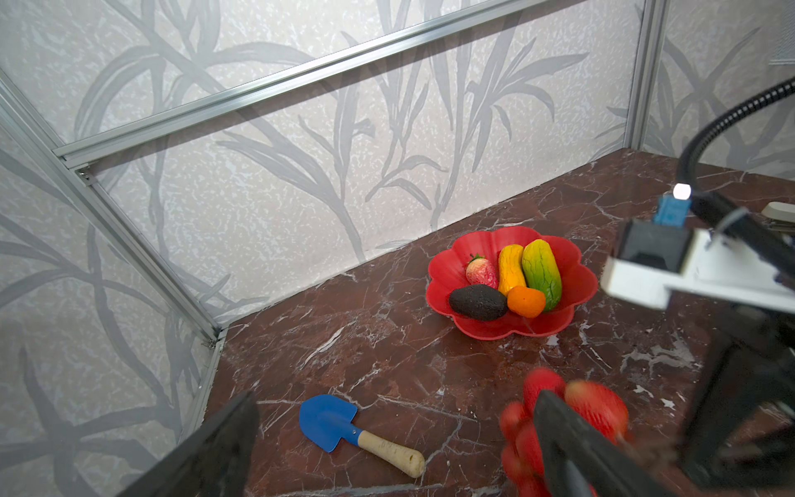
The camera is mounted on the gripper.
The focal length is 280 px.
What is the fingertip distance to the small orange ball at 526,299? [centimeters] 35.1 centimeters
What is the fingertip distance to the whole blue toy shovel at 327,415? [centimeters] 36.4 centimeters
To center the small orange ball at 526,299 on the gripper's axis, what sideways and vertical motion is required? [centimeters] 18.7 centimeters right, 14.9 centimeters down
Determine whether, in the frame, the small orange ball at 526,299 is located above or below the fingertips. above
